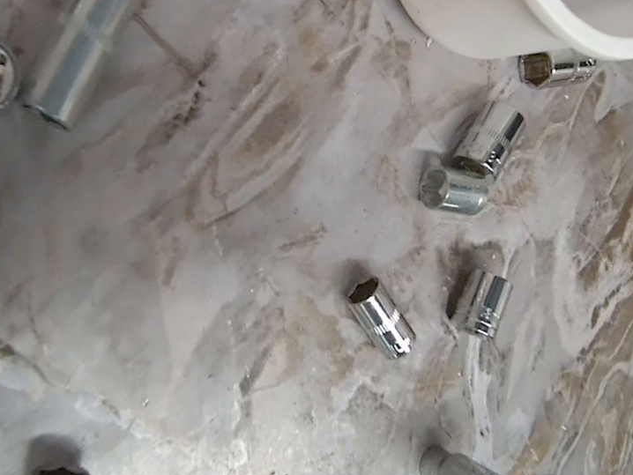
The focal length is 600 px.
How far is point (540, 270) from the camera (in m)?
0.25
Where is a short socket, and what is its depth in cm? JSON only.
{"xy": [380, 317], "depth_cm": 19.8}
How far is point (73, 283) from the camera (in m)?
0.17
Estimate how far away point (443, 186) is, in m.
0.21
